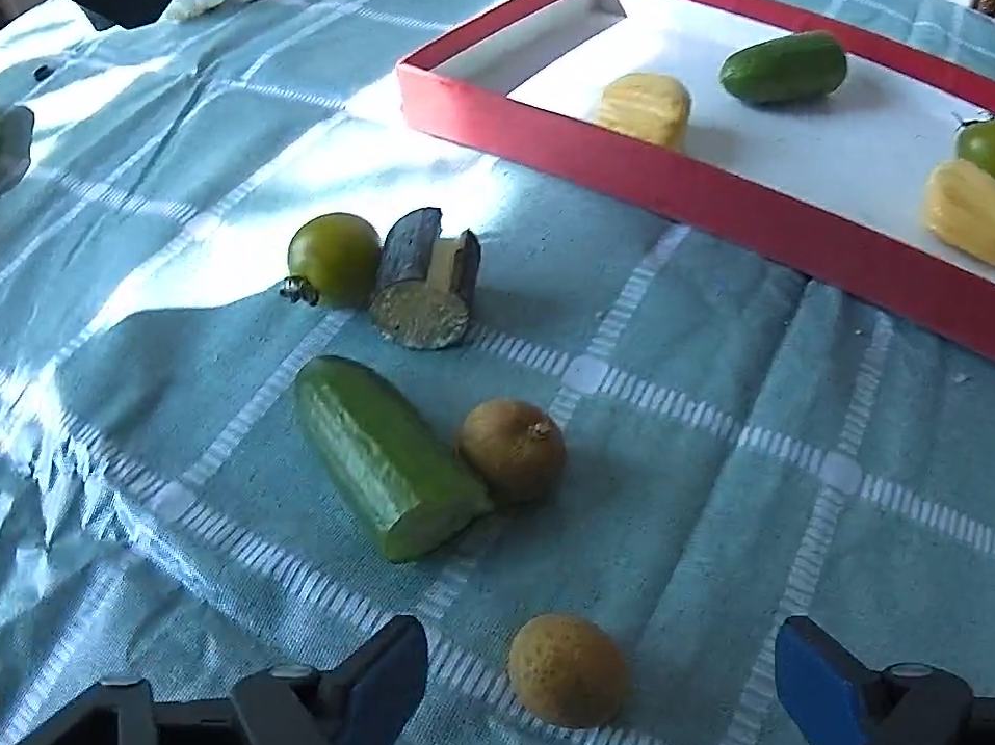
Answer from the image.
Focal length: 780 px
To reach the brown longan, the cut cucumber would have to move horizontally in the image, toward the right.
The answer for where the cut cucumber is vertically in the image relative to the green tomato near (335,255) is down.
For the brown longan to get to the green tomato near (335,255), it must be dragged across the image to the left.
